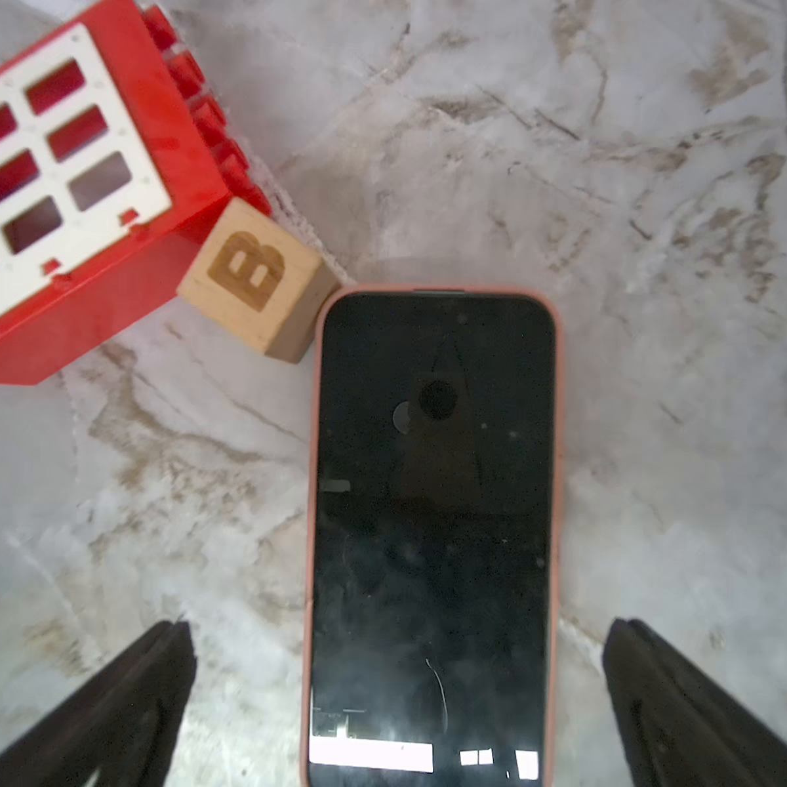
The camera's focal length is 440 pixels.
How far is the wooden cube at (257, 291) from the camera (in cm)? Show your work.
Actual size ≈ 2.8 cm
Opposite edges: (231, 331), (293, 237)
Apparent size = √((293 − 231)² + (331 − 237)²) = 113 px
Depth = focal length × actual size ÷ apparent size = 440 × 2.8 ÷ 113 = 10.9 cm
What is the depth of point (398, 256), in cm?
14.4
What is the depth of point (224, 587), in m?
0.145
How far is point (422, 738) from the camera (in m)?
0.129
